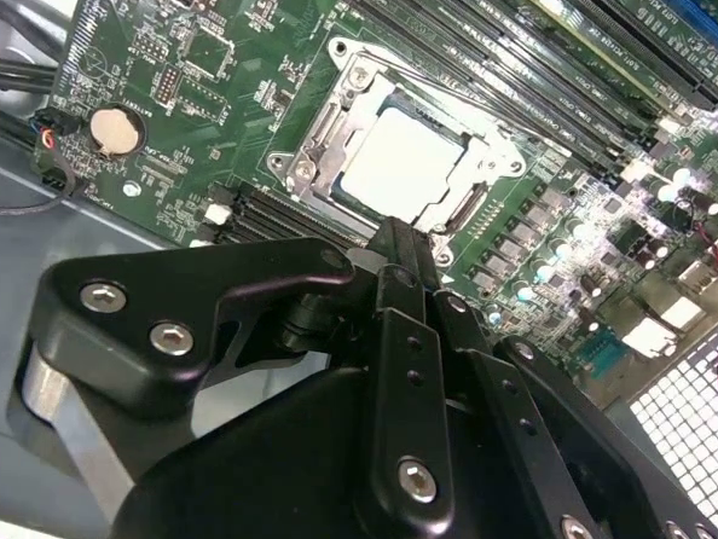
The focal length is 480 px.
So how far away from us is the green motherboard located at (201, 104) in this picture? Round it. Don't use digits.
Eight inches

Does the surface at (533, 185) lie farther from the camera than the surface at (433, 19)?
Yes

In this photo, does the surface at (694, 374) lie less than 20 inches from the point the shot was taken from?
Yes

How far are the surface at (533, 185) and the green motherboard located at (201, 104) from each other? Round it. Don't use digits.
Six inches

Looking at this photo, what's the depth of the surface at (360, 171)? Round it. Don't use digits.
Nine inches

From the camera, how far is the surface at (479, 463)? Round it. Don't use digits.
Three inches

